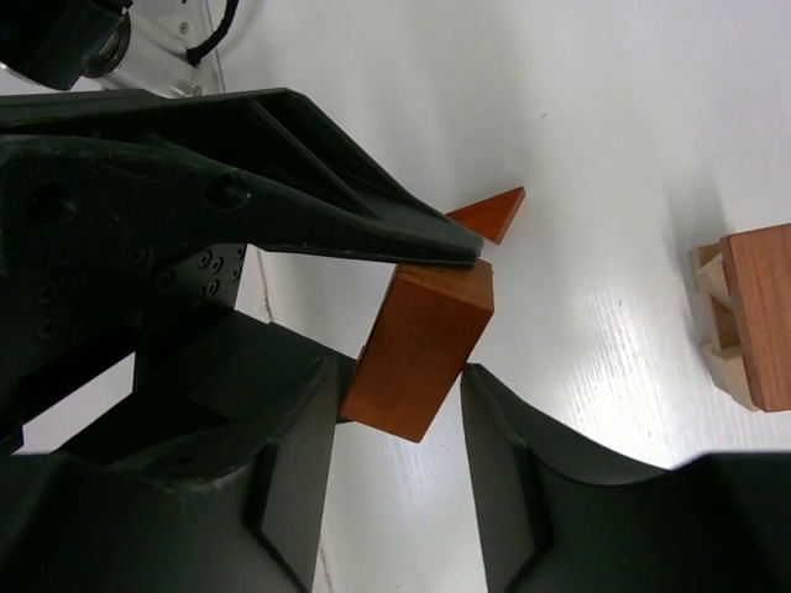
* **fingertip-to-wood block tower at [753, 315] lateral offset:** Right 17.3cm.
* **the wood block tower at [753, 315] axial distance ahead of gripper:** 6.6cm.
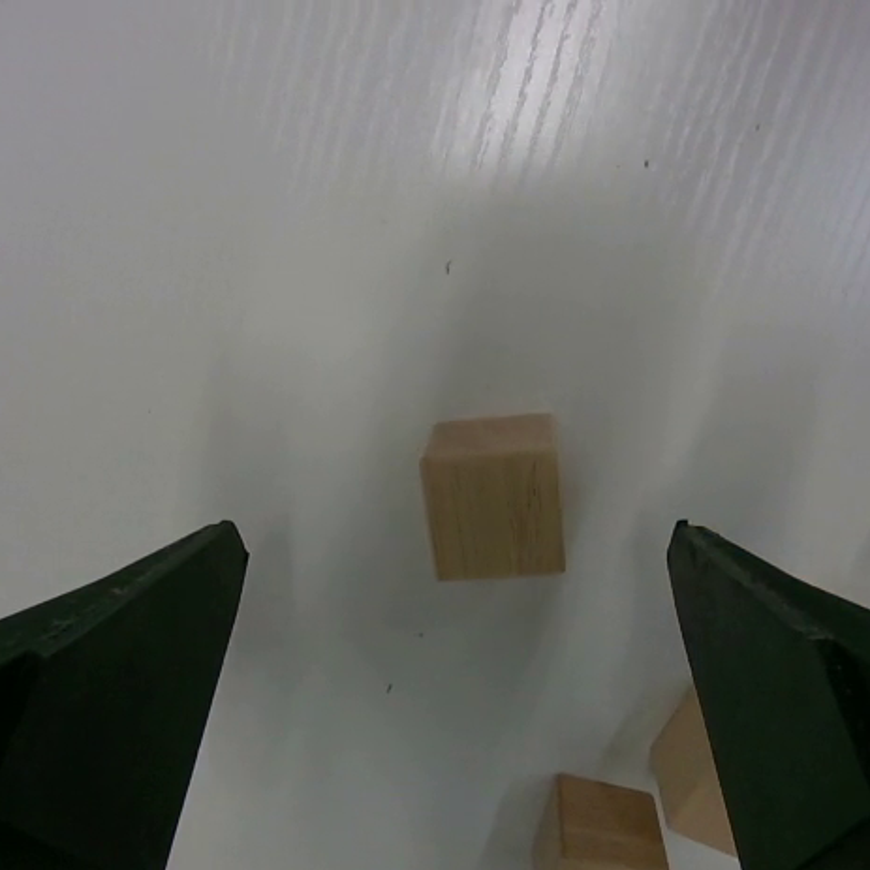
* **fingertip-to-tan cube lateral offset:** Right 0.8cm.
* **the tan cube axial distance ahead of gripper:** 1.3cm.
